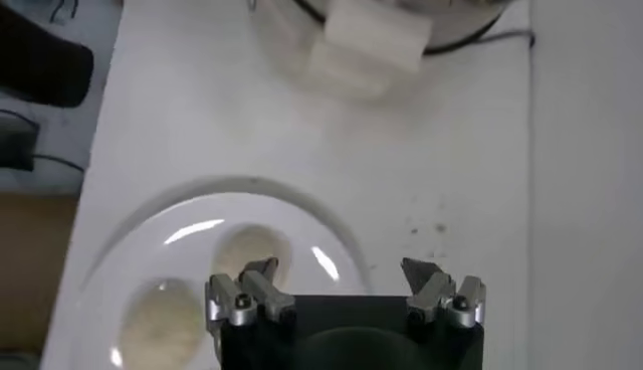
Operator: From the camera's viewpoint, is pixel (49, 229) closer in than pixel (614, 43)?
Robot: Nope
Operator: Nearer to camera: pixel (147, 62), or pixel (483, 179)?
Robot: pixel (147, 62)
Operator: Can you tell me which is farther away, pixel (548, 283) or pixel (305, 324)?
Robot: pixel (548, 283)
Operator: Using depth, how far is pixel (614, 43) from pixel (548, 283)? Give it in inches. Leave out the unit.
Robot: 12.5
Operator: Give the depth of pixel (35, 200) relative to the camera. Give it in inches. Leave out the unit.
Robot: 38.0
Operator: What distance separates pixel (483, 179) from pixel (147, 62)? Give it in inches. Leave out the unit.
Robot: 18.9
